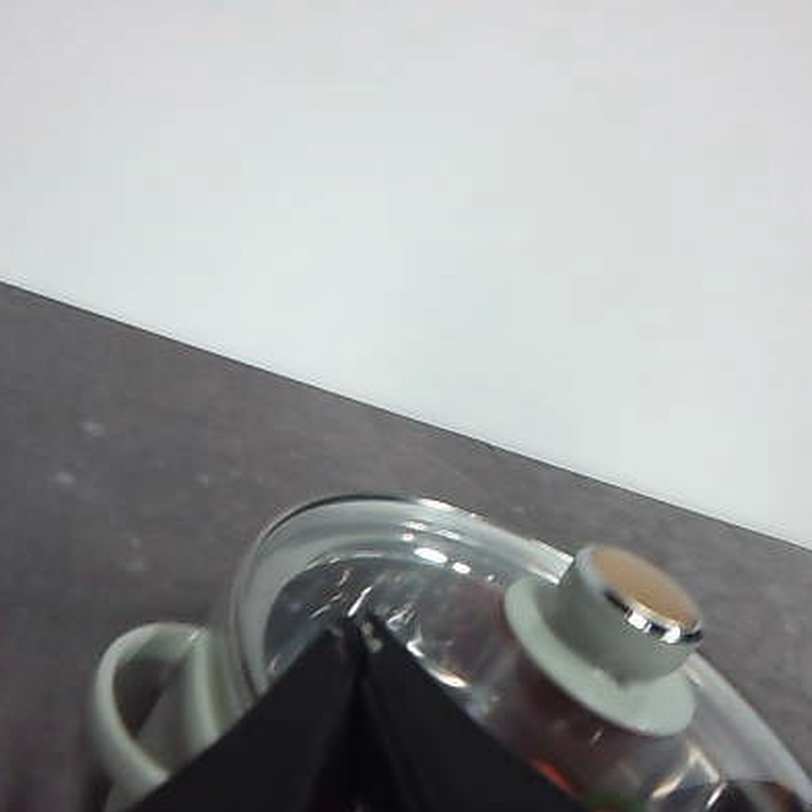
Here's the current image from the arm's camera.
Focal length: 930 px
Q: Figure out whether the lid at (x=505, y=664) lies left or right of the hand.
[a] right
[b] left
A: [a]
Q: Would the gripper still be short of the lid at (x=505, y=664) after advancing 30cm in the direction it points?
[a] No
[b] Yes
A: [a]
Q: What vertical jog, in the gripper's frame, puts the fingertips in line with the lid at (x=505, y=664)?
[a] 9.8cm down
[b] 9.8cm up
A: [a]
